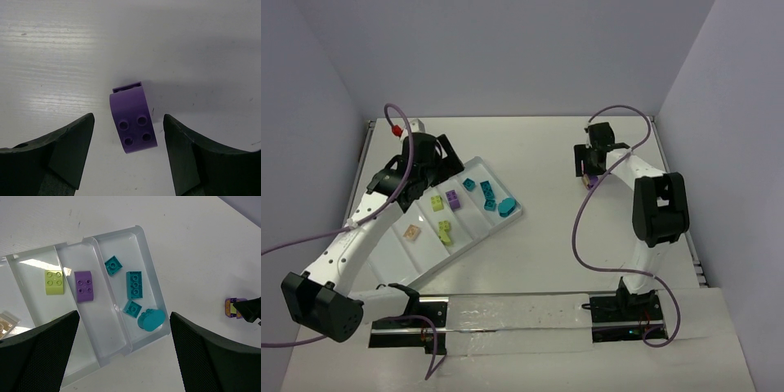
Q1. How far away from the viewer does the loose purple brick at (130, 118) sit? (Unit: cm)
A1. approximately 13.7 cm

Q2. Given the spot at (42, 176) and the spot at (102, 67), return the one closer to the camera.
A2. the spot at (42, 176)

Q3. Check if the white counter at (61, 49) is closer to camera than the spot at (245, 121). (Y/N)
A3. Y

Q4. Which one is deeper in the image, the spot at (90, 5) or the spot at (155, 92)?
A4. the spot at (155, 92)

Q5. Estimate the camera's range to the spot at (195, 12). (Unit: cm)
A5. approximately 16.4 cm

